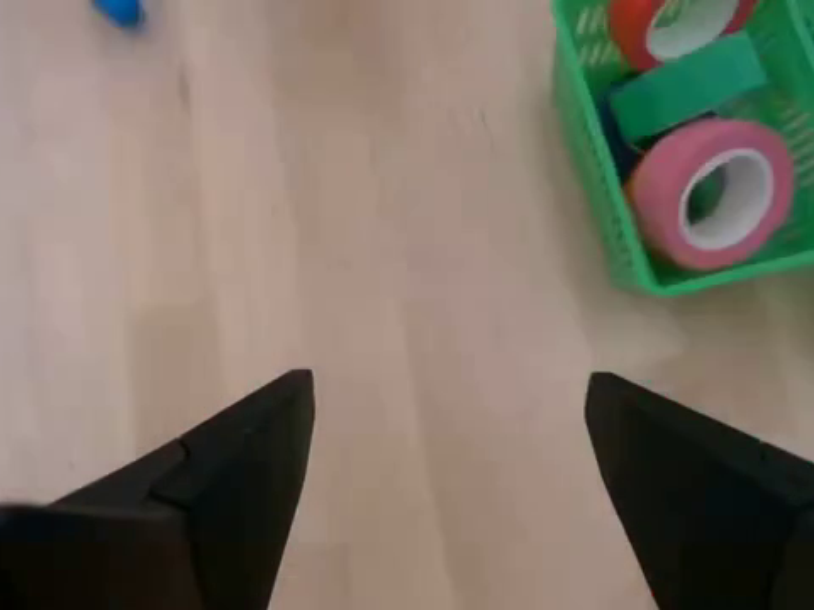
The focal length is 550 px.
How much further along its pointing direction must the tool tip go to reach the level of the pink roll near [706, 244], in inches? 5.6in
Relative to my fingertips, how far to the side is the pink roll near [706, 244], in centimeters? 12.3cm right
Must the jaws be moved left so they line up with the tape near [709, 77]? no
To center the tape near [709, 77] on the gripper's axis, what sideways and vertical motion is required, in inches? 4.5in right; 2.6in up
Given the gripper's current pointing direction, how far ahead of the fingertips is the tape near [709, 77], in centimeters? 15.0cm
